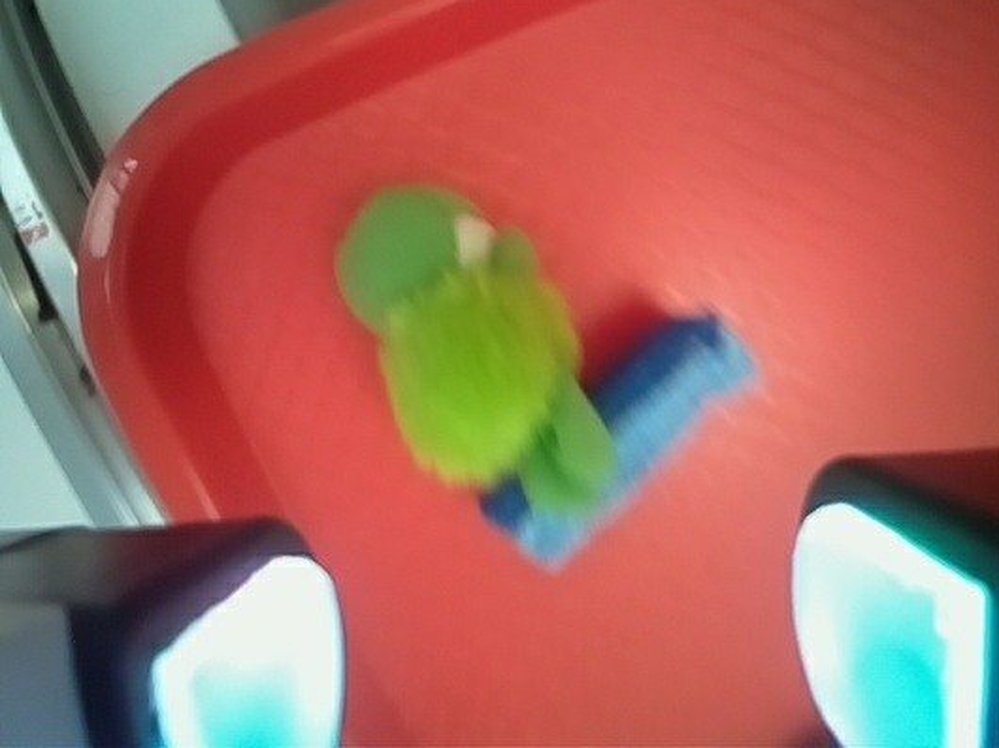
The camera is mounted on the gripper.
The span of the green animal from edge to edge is 1.5 in.
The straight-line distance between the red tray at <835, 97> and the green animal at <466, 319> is 4.6 in.
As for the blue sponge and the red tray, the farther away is the red tray.
